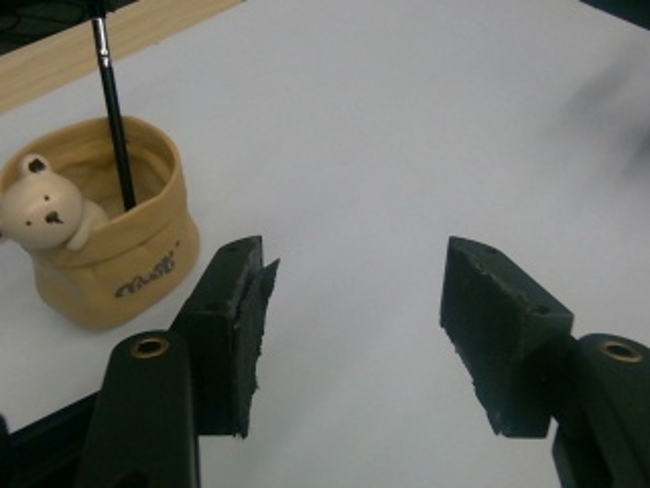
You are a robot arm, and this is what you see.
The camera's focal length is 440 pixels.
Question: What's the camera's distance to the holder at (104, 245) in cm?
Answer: Around 18.1 cm

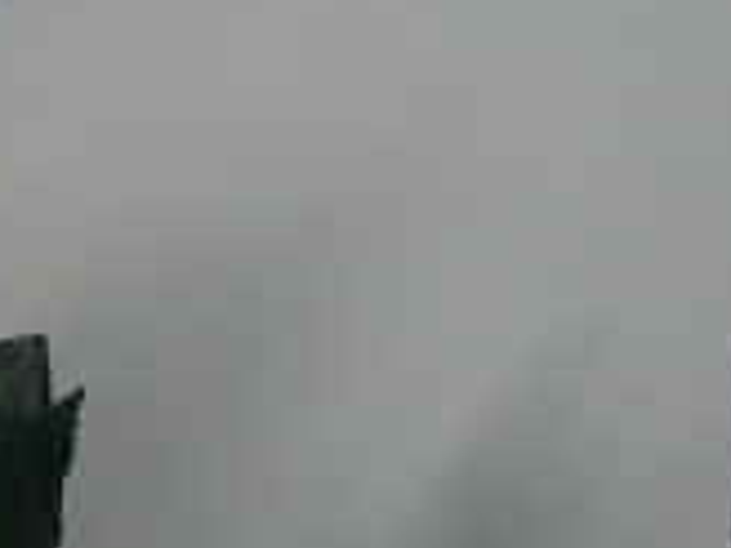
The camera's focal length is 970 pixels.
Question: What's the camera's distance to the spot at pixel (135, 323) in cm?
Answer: Around 16.3 cm

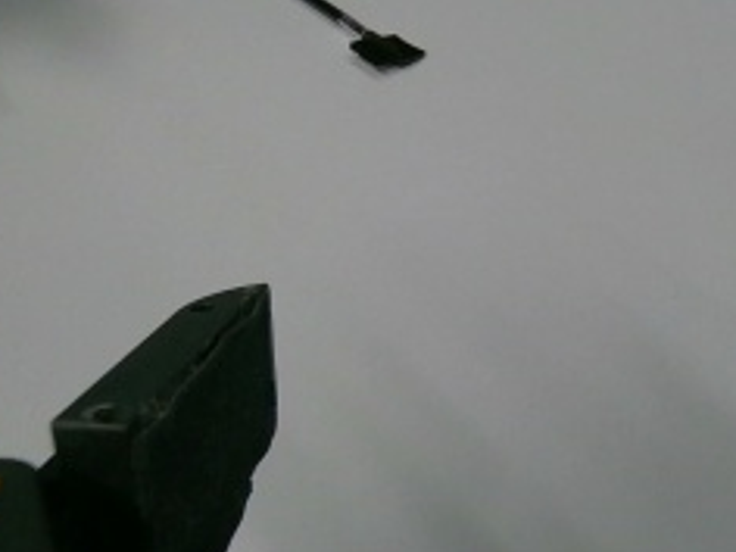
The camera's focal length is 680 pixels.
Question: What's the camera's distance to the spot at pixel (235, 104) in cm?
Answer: Around 29.6 cm

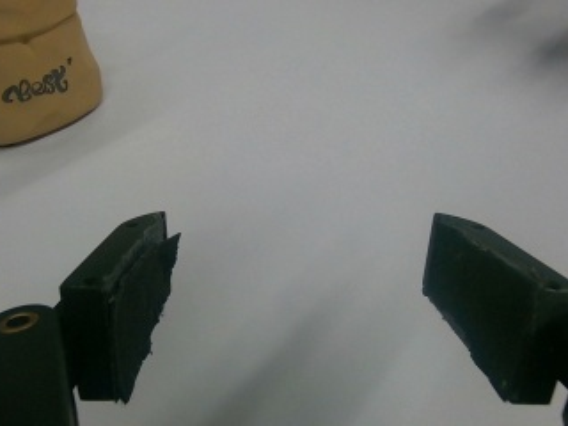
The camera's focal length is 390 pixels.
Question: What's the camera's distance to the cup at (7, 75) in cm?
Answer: Around 17.6 cm

